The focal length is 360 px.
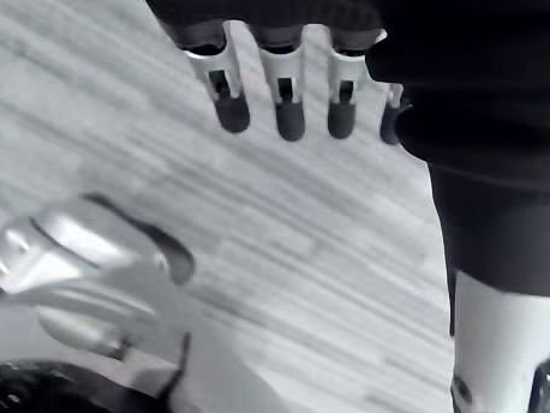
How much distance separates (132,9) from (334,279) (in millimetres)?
514

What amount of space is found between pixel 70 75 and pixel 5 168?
15.6cm

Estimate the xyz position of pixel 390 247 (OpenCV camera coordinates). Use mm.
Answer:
(207, 74, 617)

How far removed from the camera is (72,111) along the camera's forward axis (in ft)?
1.789

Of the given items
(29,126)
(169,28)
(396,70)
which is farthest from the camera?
(29,126)

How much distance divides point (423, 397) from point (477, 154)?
0.741m

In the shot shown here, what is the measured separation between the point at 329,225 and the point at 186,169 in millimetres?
244

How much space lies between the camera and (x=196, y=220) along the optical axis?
1.886 ft

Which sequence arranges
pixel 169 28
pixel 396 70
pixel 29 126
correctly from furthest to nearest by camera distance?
pixel 29 126
pixel 169 28
pixel 396 70

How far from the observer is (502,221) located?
6.4 cm

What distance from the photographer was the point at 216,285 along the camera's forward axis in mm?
585

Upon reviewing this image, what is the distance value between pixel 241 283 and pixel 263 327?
0.271ft

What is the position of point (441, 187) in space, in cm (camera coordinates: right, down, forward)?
(3.5, -0.4, 7.3)

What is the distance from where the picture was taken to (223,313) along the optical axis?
59.0 cm

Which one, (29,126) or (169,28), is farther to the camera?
(29,126)

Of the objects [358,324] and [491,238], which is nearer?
[491,238]

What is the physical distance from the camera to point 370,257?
614 millimetres

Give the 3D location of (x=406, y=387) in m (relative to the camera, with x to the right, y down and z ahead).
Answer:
(0.245, 0.338, 0.642)

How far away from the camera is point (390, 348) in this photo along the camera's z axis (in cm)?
63.2

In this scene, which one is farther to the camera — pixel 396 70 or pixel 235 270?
pixel 235 270

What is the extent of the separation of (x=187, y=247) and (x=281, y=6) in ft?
1.734

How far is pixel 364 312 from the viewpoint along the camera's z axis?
0.620 metres

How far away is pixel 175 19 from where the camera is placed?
95mm
